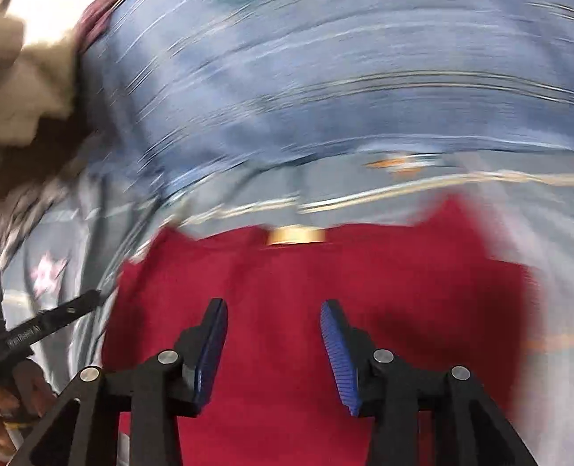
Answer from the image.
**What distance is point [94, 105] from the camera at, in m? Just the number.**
0.467

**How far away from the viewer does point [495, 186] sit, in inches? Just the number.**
8.9

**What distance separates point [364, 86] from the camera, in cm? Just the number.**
30.6

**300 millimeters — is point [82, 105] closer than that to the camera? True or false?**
false

